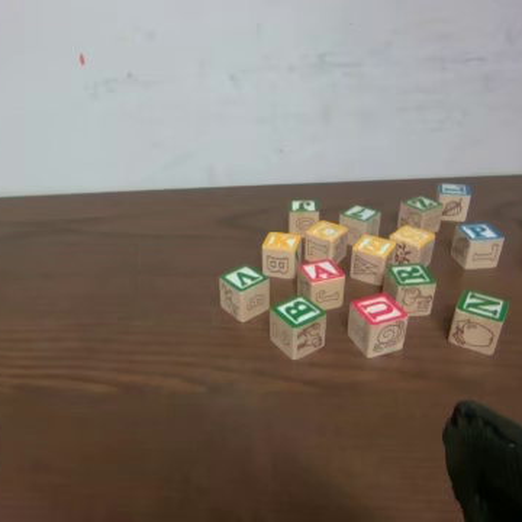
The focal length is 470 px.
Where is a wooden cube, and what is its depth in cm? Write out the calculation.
Location: (295, 318)
Endpoints: (297, 296), (297, 358)
Size in the image = 358 - 296 = 62 px
Actual size ≈ 4.5 cm
Distance = focal length × actual size / size in the image = 470 × 4.5 / 62 = 34.1 cm
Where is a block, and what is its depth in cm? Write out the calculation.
Location: (376, 312)
Endpoints: (348, 333), (407, 317)
Size in the image = √((407 - 348)² + (333 - 317)²) = 61 px
Actual size ≈ 4.3 cm
Distance = focal length × actual size / size in the image = 470 × 4.3 / 61 = 33.1 cm
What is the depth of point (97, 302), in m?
0.415
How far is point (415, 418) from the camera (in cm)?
28.8
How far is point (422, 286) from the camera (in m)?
0.353
